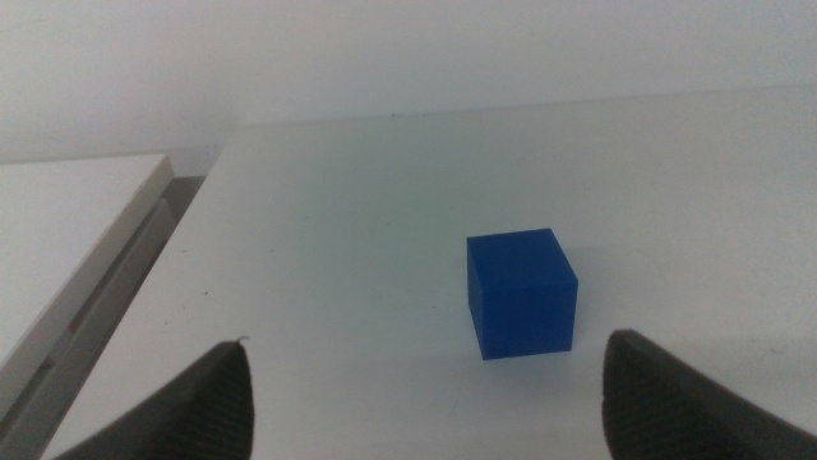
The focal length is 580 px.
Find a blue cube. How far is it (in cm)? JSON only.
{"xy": [524, 281], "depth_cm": 29.2}
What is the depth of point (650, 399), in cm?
9.8
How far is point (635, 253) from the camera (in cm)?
38.8
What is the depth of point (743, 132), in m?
0.518
